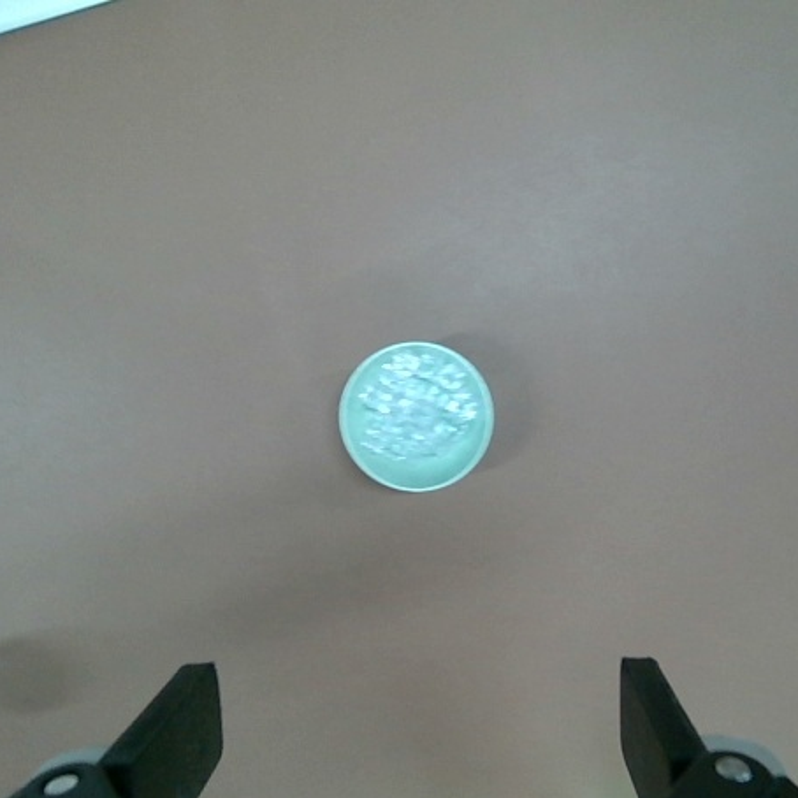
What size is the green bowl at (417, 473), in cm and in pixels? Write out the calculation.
Physical span ≈ 13.8 cm
Edge pixels: (340, 416), (493, 416)
Apparent span = 493 - 340 = 153 px
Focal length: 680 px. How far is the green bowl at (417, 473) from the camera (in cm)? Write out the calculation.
Distance = focal length · physical span / apparent span = 680 · 13.8 / 153 = 61.3 cm
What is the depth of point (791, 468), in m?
0.667
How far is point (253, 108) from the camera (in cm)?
62.4
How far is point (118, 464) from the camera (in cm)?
66.7
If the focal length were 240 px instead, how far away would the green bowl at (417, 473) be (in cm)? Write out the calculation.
Distance = focal length · physical span / apparent span = 240 · 13.8 / 153 = 21.6 cm
